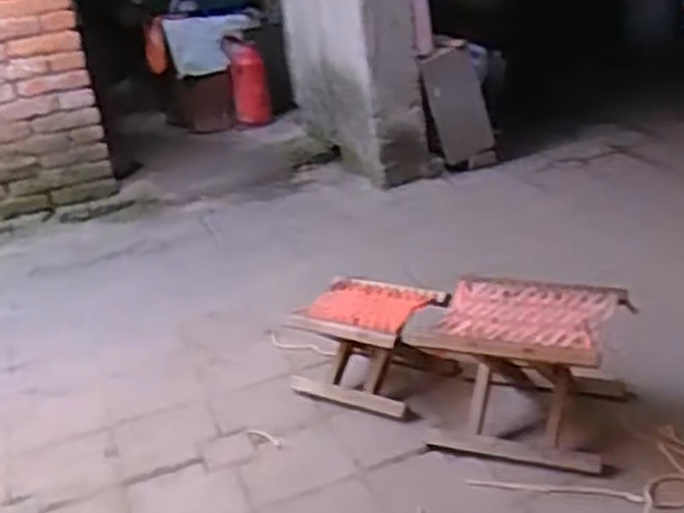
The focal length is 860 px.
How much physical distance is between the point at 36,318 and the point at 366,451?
1.277m

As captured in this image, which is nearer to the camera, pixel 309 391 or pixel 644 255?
pixel 309 391

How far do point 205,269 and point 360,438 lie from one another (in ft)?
3.541

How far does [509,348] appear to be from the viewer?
1.474 m

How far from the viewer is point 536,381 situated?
5.352 ft

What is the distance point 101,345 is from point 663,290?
1432 mm

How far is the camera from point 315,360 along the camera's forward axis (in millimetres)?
1983

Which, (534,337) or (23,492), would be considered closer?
(534,337)

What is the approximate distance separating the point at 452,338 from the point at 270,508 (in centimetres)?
43.9

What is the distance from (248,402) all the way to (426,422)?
0.418 m

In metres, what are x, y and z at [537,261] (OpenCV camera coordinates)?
(0.550, 0.014, 2.395)

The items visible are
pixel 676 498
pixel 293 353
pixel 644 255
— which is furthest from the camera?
pixel 644 255

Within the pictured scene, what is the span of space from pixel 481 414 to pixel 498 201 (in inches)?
55.20

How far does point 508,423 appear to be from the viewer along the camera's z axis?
1595mm

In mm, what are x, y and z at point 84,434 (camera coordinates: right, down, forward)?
(-550, 381, 1839)

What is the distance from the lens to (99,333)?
2310 mm

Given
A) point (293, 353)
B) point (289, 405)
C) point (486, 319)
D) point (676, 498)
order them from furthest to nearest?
1. point (293, 353)
2. point (289, 405)
3. point (486, 319)
4. point (676, 498)

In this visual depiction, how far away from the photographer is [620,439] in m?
1.559

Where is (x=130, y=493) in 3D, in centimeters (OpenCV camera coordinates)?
(-39.9, 44.7, 162.0)

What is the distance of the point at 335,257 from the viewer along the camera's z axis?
2569 mm

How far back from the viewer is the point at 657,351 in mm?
1851

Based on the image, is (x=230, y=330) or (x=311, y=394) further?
(x=230, y=330)

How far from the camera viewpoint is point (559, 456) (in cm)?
153.1
